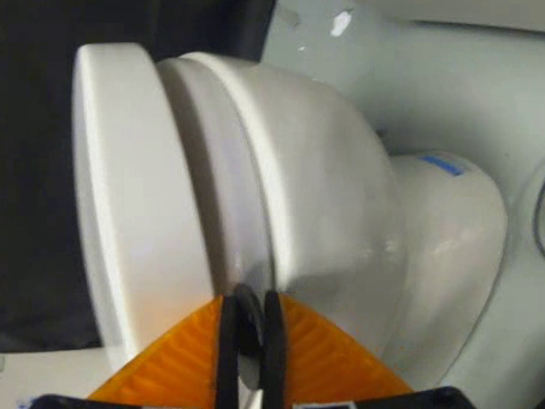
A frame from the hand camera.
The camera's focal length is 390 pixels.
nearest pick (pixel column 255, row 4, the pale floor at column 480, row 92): pale floor at column 480, row 92
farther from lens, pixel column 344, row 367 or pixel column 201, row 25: pixel column 201, row 25
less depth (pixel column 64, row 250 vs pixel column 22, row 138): pixel column 22, row 138
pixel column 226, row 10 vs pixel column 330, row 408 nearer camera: pixel column 330, row 408
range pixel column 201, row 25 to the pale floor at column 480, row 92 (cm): 67.3
